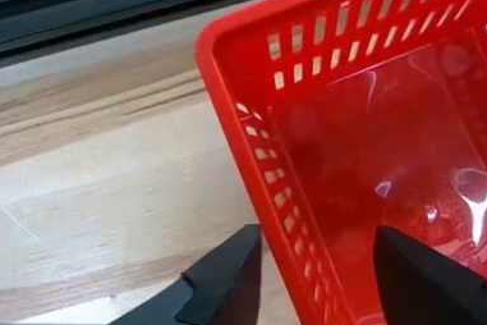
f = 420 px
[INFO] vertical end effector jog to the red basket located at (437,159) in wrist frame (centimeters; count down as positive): -0.6
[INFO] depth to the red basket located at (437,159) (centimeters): 15.9
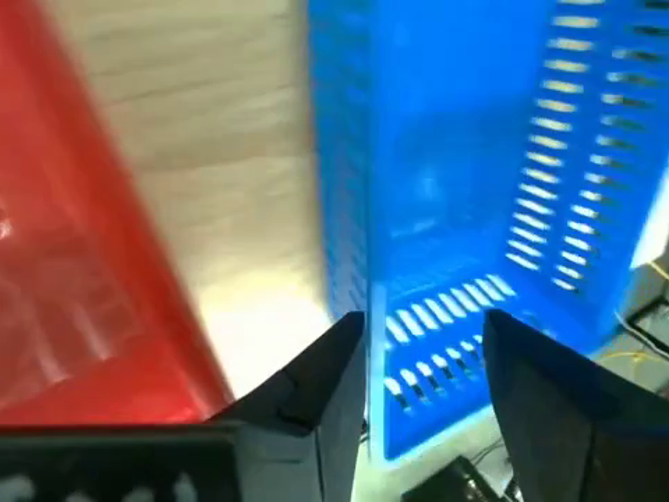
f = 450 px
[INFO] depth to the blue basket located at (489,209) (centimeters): 20.5
